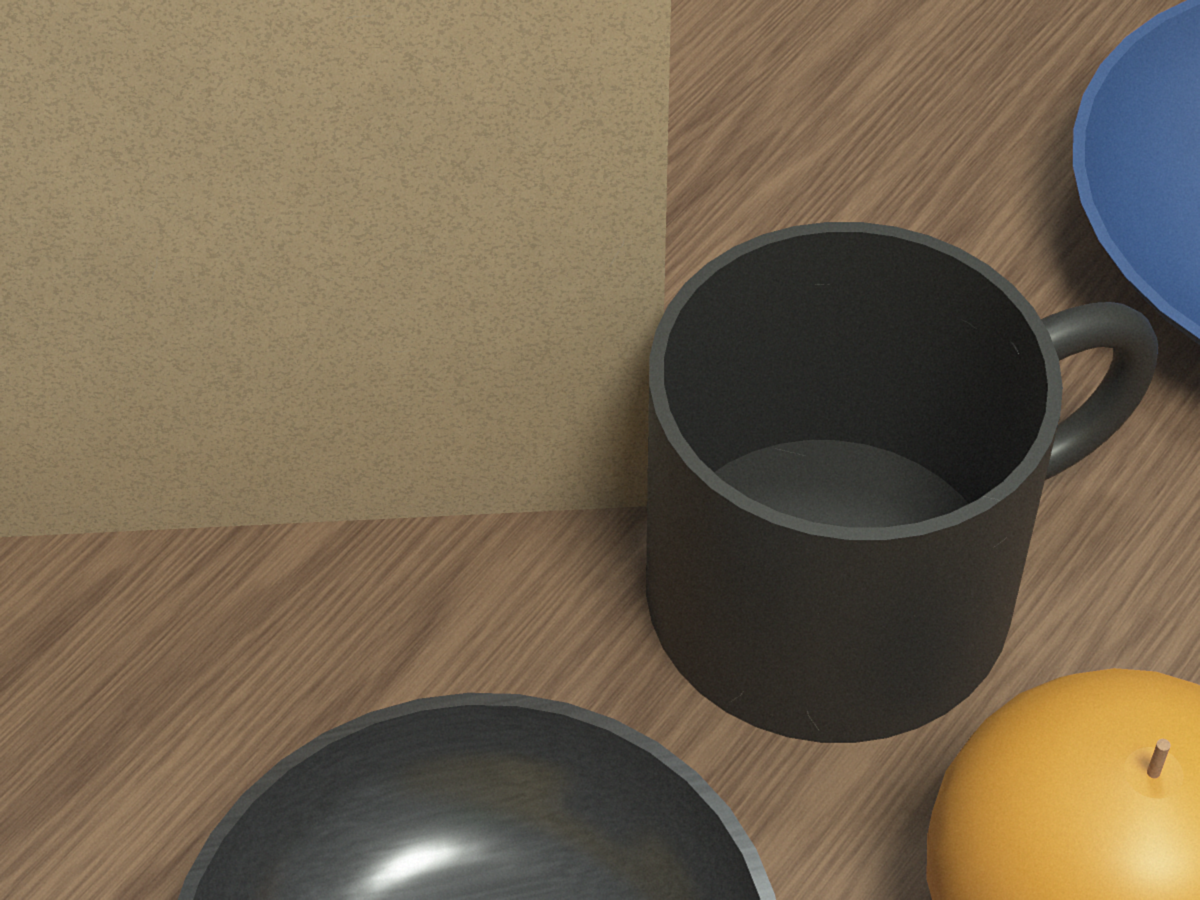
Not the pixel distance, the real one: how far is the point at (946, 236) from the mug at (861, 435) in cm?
Roughly 7.7 cm.
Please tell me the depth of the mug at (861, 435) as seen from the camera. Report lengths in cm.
Roughly 57.0 cm.
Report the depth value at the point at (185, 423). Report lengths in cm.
Roughly 53.2 cm.
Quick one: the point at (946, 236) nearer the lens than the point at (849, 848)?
No.
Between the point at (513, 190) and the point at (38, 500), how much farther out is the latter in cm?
Roughly 7.3 cm.
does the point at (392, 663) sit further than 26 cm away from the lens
Yes.
